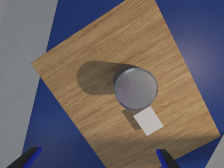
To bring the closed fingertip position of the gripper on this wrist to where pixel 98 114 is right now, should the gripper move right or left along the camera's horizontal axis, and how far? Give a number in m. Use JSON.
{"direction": "left", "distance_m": 0.025}

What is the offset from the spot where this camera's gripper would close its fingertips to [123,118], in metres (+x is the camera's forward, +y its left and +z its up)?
(0.238, -0.041, -0.035)

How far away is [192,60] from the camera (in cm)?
32.0

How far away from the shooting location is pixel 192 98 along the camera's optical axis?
0.338 metres

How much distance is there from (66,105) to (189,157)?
372 mm

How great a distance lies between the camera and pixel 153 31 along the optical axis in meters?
0.305

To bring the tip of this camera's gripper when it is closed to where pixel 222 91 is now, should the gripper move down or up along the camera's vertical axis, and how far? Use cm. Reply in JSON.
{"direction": "up", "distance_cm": 3.5}

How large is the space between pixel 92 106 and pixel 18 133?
1422mm

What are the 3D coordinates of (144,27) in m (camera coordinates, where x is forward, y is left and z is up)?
(0.303, -0.074, 0.129)

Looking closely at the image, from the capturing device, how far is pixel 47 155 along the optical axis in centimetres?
36.9

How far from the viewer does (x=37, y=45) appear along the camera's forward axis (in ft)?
3.855

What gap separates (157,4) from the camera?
0.963 feet

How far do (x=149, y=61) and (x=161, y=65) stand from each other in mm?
33

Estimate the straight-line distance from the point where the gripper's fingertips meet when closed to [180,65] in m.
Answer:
0.293

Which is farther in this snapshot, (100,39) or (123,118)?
(123,118)

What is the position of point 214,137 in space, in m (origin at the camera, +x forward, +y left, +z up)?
(0.361, -0.281, -0.147)

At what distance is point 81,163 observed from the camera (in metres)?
0.375

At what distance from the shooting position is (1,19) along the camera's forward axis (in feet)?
3.705

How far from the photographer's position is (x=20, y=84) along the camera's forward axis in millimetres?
1244

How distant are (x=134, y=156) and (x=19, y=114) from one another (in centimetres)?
135.4

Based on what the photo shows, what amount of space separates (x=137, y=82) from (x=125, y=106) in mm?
47

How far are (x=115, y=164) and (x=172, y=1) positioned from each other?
1.434ft

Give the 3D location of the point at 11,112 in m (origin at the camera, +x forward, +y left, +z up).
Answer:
(1.299, 0.991, -0.281)

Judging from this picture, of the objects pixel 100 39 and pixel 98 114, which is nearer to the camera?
pixel 100 39
